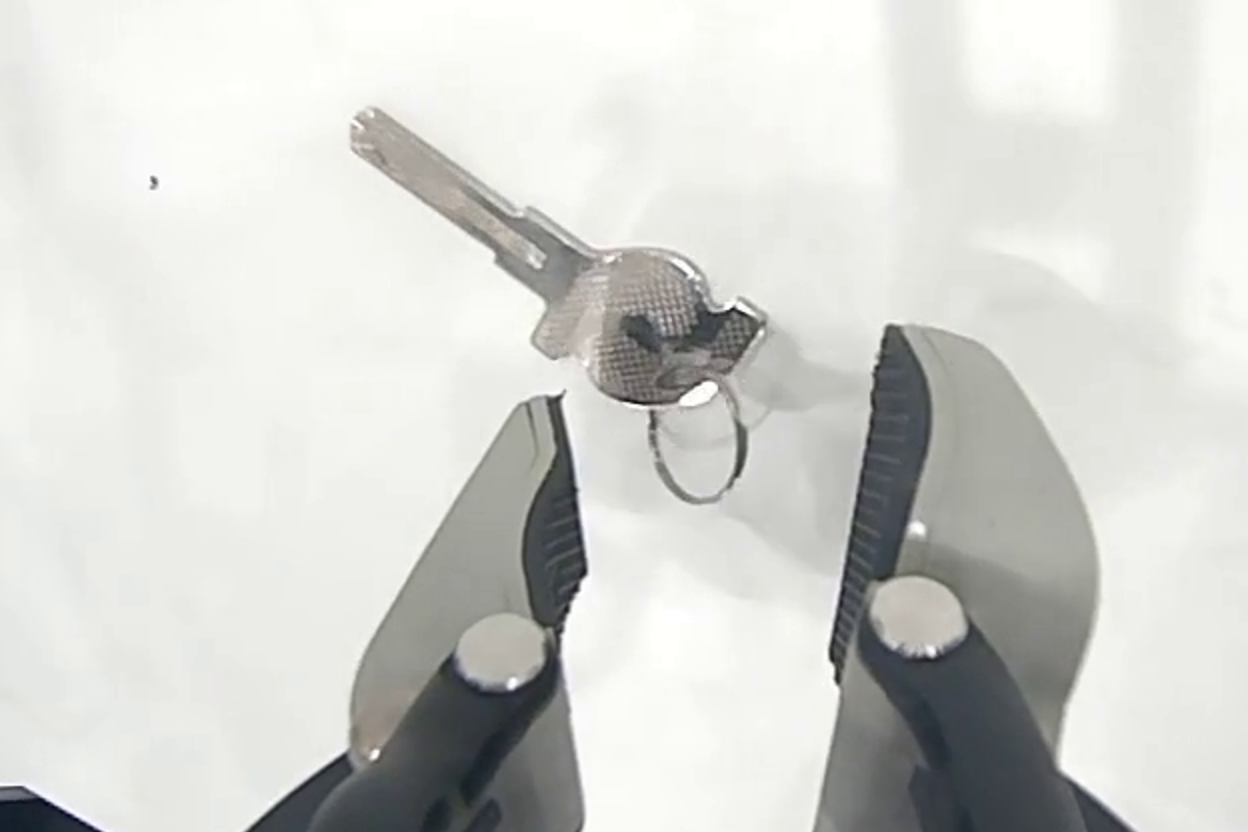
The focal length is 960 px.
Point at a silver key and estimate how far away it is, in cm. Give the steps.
Pixel: (639, 317)
Edge pixels: (350, 136), (722, 375)
Apparent size = √((722 − 350)² + (375 − 136)²) = 442 px
Actual size ≈ 6.4 cm
Depth = focal length × actual size ÷ apparent size = 960 × 6.4 ÷ 442 = 13.9 cm
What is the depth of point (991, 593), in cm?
9.4
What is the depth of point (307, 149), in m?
0.142
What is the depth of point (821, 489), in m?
0.146
